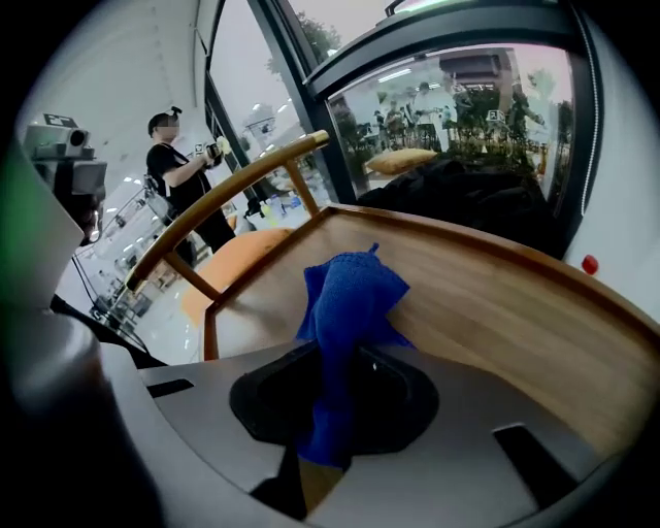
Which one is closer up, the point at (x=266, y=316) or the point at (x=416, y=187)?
Of the two, the point at (x=266, y=316) and the point at (x=416, y=187), the one nearest the camera is the point at (x=266, y=316).

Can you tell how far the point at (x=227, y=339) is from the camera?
The distance between the lens and the point at (x=227, y=339) is 6.3 inches.

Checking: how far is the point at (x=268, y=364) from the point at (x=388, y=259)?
Taking depth into account, the point at (x=268, y=364) and the point at (x=388, y=259) are 5.4 inches apart.

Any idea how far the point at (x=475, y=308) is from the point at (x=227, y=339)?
The vector from the point at (x=475, y=308) to the point at (x=227, y=339) has a length of 10.1 inches.

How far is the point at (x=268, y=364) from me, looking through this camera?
The z-distance from the camera to the point at (x=268, y=364) is 2.5 inches.

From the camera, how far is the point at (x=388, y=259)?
The range from the camera to the point at (x=388, y=259) is 6.1 inches.

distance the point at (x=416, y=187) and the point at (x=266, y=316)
The 3D distance between the point at (x=416, y=187) and the point at (x=266, y=316) comes to 13.5 inches.

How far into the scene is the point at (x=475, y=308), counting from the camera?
The z-distance from the camera to the point at (x=475, y=308) is 3.5 inches.

